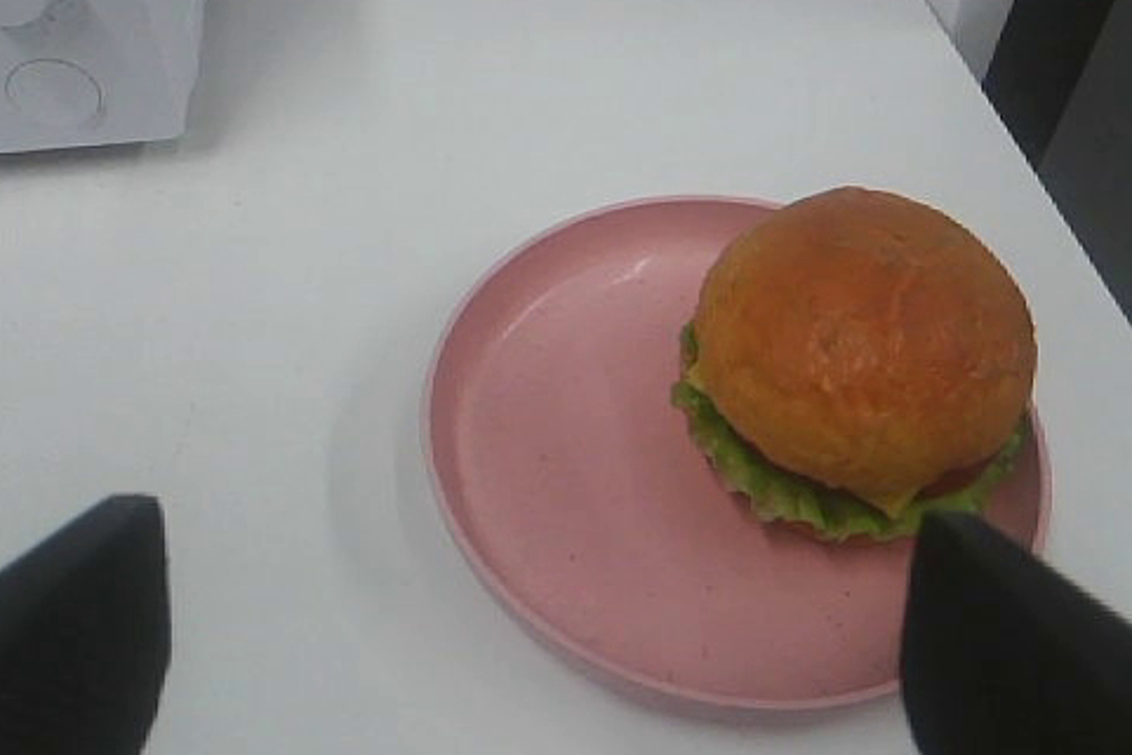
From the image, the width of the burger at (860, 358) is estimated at 10 cm.
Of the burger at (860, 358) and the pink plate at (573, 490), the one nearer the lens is the burger.
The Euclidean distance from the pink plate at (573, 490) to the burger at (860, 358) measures 11 cm.
